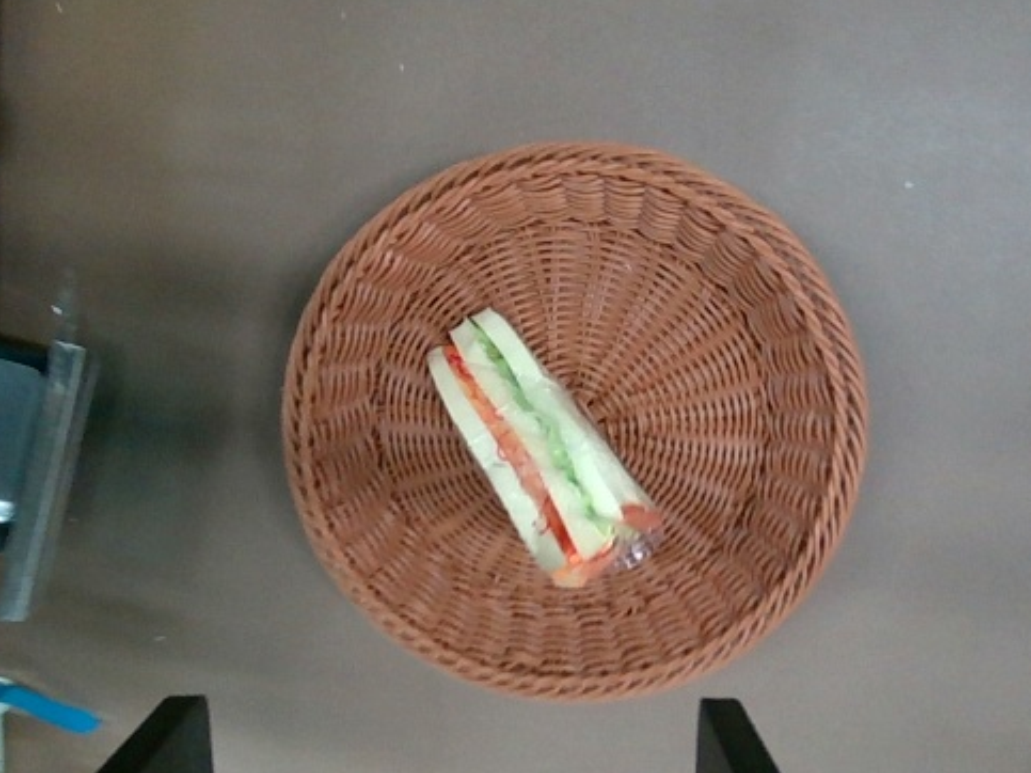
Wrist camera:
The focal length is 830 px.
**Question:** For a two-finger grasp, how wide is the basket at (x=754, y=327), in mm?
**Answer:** 291 millimetres

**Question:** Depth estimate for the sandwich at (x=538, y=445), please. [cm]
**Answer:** 38.1 centimetres

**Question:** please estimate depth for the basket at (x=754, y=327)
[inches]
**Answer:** 17.0 inches

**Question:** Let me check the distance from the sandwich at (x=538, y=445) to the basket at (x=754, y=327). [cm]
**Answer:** 13.9 centimetres

